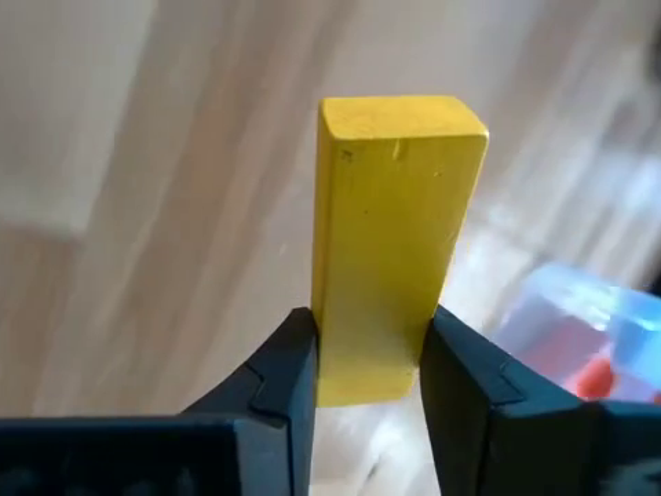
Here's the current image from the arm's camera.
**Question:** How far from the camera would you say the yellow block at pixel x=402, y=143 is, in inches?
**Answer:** approx. 2.6 in

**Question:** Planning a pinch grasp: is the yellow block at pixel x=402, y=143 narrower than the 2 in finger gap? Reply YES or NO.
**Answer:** YES

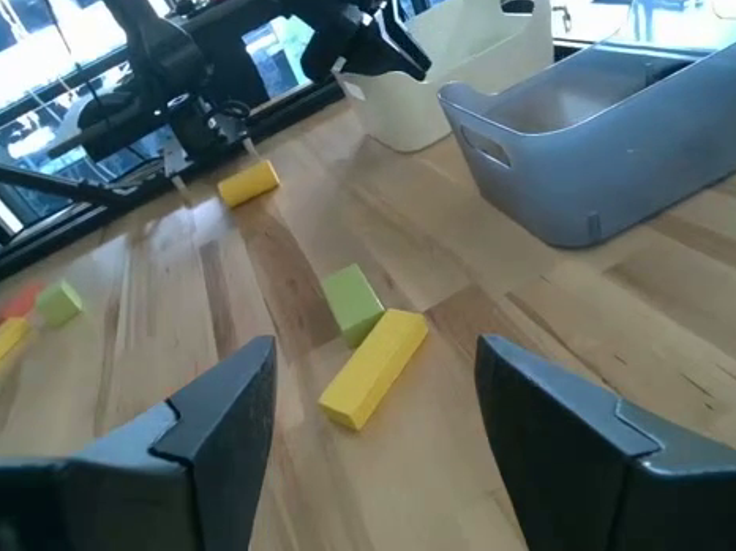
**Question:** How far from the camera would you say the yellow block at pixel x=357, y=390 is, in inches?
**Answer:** approx. 10.5 in

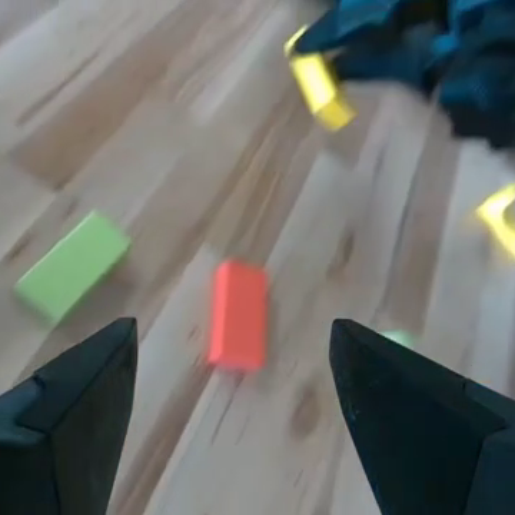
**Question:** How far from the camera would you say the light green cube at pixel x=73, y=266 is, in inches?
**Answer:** approx. 9.6 in

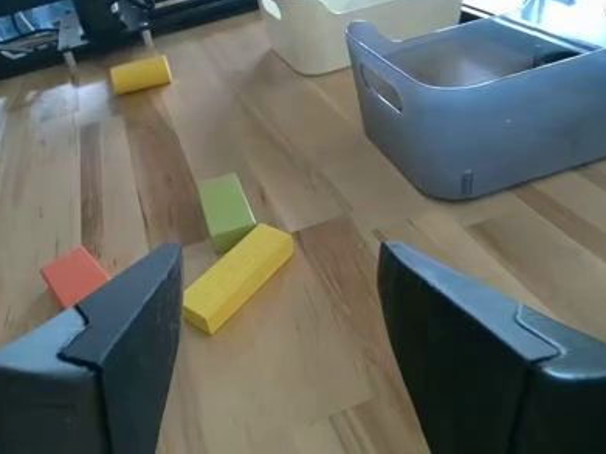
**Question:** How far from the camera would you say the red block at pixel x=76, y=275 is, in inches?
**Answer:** approx. 11.7 in

